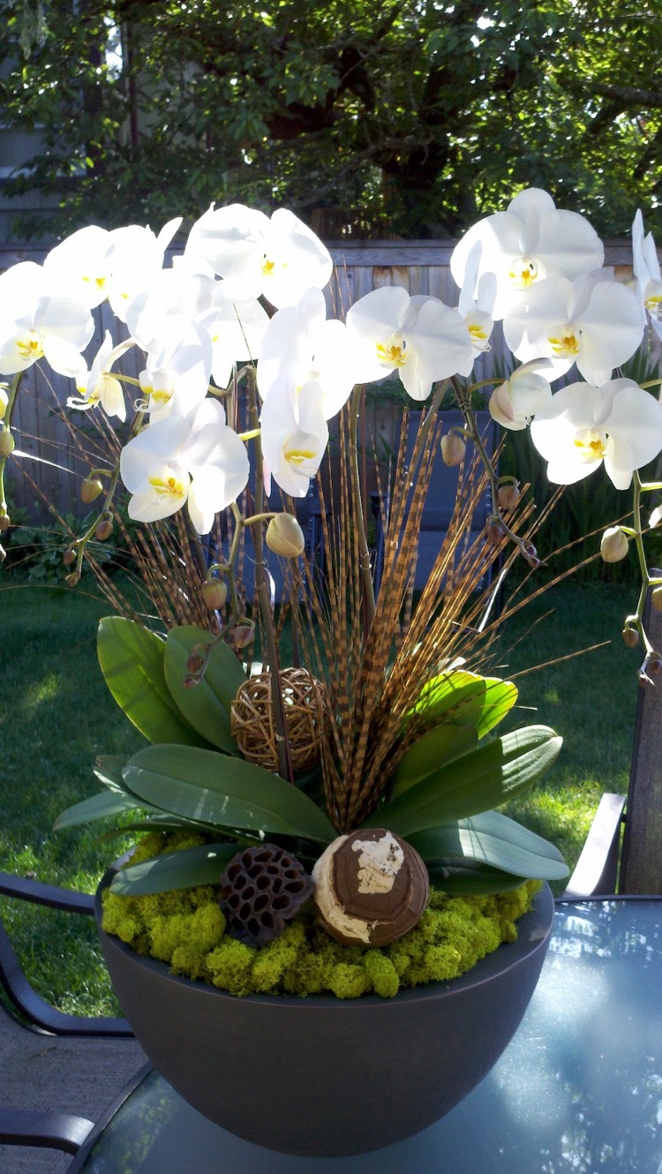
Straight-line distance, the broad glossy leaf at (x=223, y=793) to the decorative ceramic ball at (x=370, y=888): 0.5 ft.
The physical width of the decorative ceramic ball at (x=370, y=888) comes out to 0.3 ft.
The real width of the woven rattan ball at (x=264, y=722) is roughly 0.3 ft.
